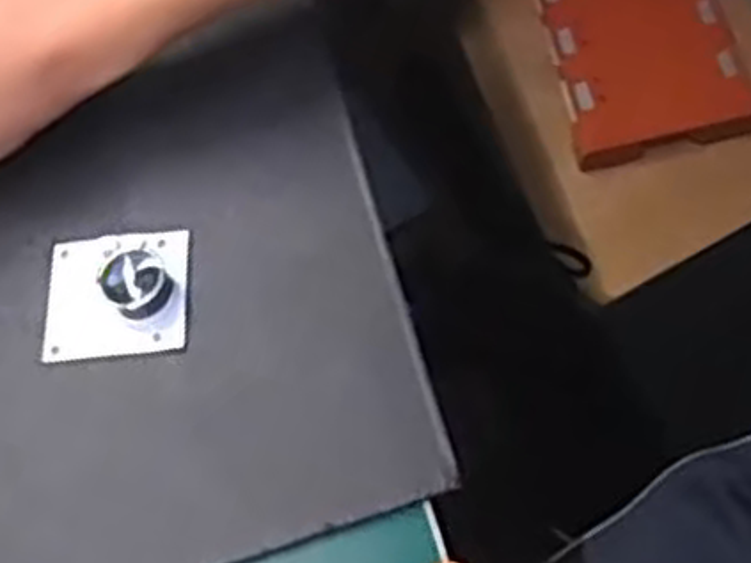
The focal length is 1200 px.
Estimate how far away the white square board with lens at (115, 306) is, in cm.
41.2
